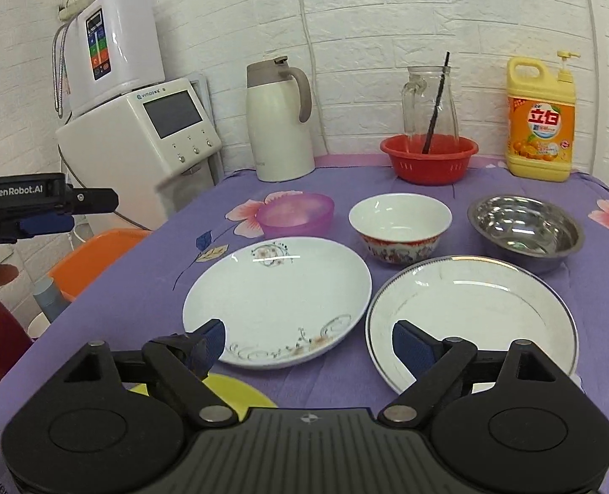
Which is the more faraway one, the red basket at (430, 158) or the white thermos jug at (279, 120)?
the white thermos jug
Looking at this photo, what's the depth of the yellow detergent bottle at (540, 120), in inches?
16.5 inches
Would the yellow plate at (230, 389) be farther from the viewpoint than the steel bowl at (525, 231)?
no
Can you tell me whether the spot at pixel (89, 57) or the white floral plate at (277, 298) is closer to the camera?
the white floral plate at (277, 298)
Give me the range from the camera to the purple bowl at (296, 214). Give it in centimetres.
43.9 centimetres
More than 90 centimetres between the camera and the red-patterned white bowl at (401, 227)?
no
